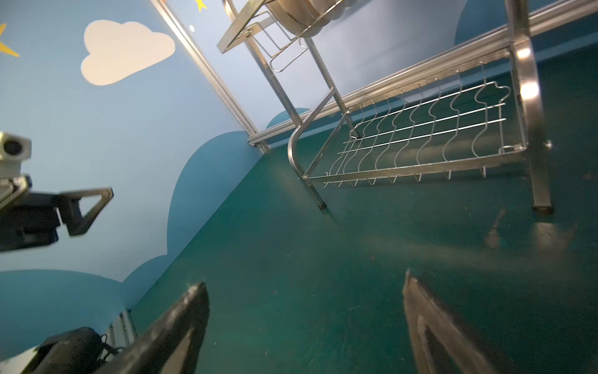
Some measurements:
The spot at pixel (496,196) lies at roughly 26 cm from the camera.
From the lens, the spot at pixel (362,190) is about 42 cm away.
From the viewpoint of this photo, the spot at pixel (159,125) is 75 cm away.
